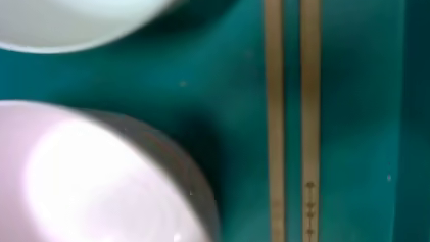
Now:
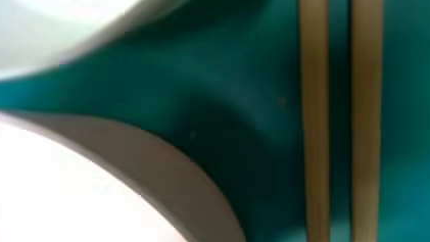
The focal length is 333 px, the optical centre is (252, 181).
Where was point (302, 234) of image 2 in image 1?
[266, 162]
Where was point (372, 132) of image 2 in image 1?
[316, 82]
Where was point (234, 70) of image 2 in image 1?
[218, 33]
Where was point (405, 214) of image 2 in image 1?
[342, 147]
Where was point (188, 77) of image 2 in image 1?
[184, 37]
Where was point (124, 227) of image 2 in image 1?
[130, 153]
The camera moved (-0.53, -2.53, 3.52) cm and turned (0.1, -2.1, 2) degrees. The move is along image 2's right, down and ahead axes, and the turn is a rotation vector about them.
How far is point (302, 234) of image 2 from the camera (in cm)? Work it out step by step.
In image 1: (266, 162)
Lens distortion: small
Without the rotation = (266, 162) rotated by (-0.1, 2.1, -2) degrees = (278, 162)
Disparity in y = 162 − 234 = -72 px
Pixels from centre = 162 − 181 = -19 px
Depth = (focal length × move down − pixels from centre × move ahead) ÷ disparity = (333 × (-2.53) − (-19) × 3.52) ÷ (-72) = (-842.49 − (-66.88)) ÷ (-72) = -775.61 ÷ (-72) = 10.8 cm
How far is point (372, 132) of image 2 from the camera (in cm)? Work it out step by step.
In image 1: (316, 82)
Lens distortion: small
Without the rotation = (316, 82) rotated by (-0.1, 2.1, -2) degrees = (325, 79)
Disparity in y = 79 − 132 = -53 px
Pixels from centre = 79 − 181 = -102 px
Depth = (focal length × move down − pixels from centre × move ahead) ÷ disparity = (333 × (-2.53) − (-102) × 3.52) ÷ (-53) = (-842.49 − (-359.04)) ÷ (-53) = -483.45 ÷ (-53) = 9.1 cm
